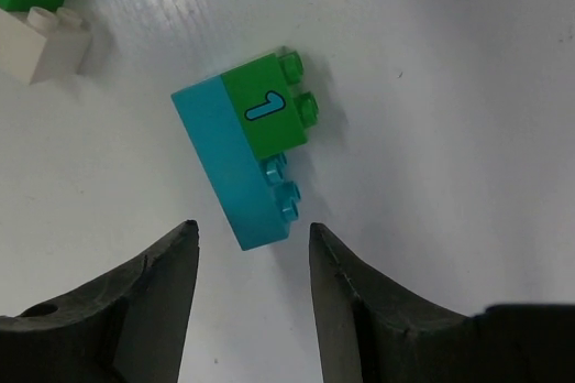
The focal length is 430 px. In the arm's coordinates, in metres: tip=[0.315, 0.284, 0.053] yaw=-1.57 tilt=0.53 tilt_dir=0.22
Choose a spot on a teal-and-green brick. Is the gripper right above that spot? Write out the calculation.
Teal-and-green brick: pixel (238, 164)
Where the gripper would land: (256, 220)
Gap right in the image: about -0.006 m
Gap up in the image: about 0.022 m
Image right, in the arm's axes = (cos(yaw), sin(yaw)) = (cos(-1.57), sin(-1.57)) = (0.001, -1.000)
Image up, in the arm's axes = (-sin(yaw), cos(yaw)) = (1.000, 0.001)
Move = gap right * image right + gap up * image up = -0.006 * (0.001, -1.000) + 0.022 * (1.000, 0.001) = (0.022, 0.006) m
Target = tip + move = (0.315, 0.284) + (0.022, 0.006) = (0.337, 0.290) m
Distance to move = sqrt(0.022^2 + 0.006^2) = 0.023 m
Lined up (within 0.02 m)? 0.023 >= 0.02, so no
